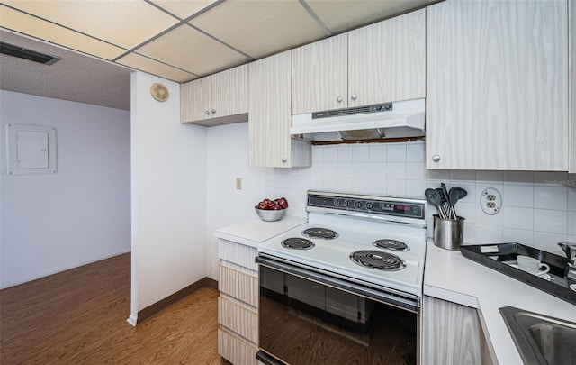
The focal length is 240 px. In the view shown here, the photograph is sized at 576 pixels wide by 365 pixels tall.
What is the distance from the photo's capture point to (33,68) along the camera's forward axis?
1.98m

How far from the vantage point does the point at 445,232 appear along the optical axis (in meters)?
1.27

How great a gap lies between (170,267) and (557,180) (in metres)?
2.84

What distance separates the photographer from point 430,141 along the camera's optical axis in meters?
1.16

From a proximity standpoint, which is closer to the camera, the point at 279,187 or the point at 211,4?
the point at 211,4

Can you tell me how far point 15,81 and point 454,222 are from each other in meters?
3.87

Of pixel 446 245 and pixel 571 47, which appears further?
pixel 446 245

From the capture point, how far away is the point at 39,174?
2848 millimetres

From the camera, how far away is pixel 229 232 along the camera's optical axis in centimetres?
157

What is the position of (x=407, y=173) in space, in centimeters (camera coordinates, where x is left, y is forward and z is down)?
(-76, 151, -6)

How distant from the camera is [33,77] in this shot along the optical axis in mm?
2188

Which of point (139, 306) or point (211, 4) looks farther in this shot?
point (139, 306)

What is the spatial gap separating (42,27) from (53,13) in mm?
226

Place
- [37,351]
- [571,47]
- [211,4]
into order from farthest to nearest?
[37,351] → [211,4] → [571,47]

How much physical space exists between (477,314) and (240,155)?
6.67 ft

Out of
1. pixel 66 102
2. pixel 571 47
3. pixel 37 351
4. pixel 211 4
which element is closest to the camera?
pixel 571 47

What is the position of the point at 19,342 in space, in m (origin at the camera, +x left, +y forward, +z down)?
(2.07, 1.82, 1.23)

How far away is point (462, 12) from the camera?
1.07 metres

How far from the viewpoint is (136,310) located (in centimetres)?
203

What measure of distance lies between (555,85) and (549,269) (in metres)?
0.75

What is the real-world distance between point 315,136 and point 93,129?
333cm

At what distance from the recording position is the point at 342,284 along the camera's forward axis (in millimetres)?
1045

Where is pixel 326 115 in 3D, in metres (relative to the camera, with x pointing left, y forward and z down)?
(-0.24, 1.47, -0.41)
